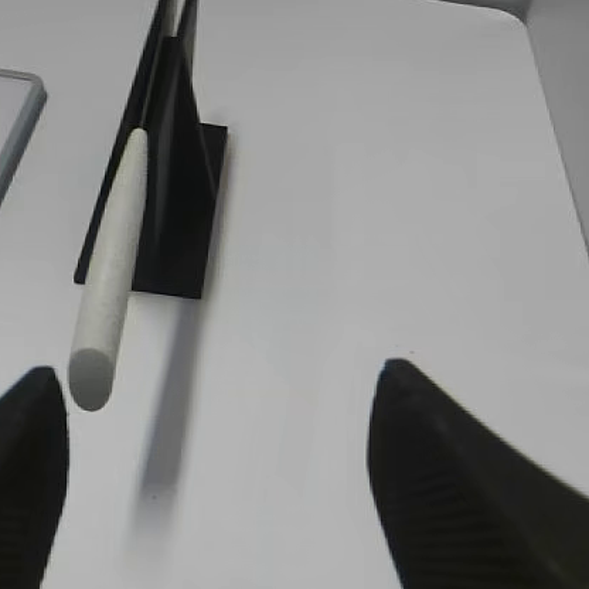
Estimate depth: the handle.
Around 28.2 cm.
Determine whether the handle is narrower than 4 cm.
Yes.
